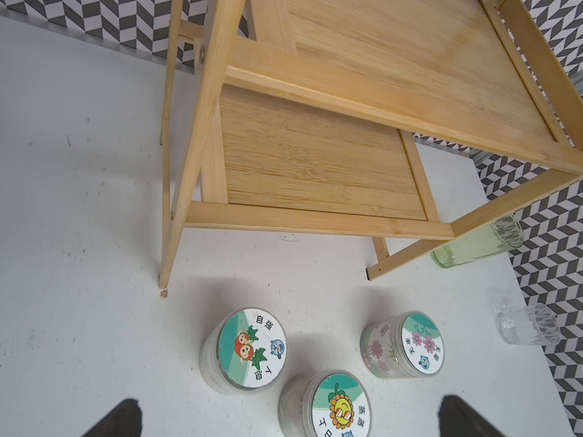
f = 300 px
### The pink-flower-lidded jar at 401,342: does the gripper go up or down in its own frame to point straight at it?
down

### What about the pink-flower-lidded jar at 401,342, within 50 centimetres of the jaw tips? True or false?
true

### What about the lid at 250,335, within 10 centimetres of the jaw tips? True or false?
false

